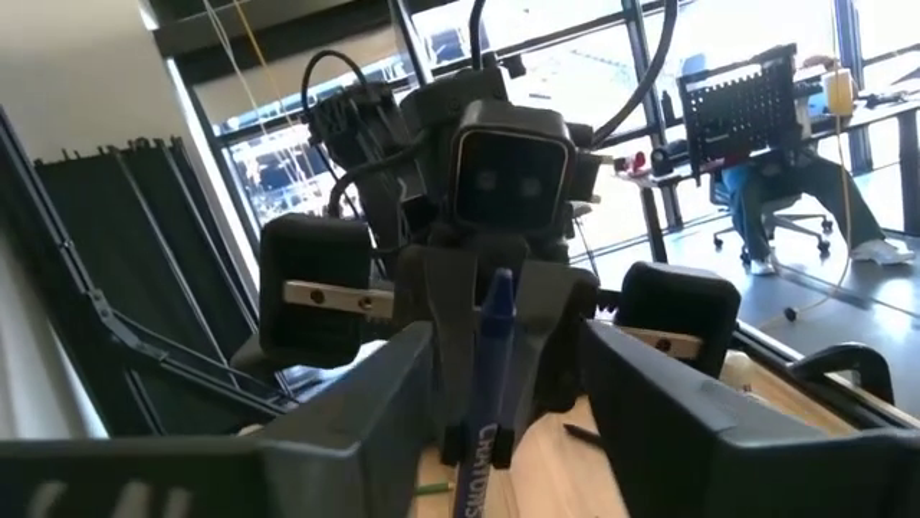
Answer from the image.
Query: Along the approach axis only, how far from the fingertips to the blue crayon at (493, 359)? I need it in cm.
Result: The blue crayon at (493, 359) is 1.4 cm ahead.
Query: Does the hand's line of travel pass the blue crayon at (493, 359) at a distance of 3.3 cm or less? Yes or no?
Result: yes
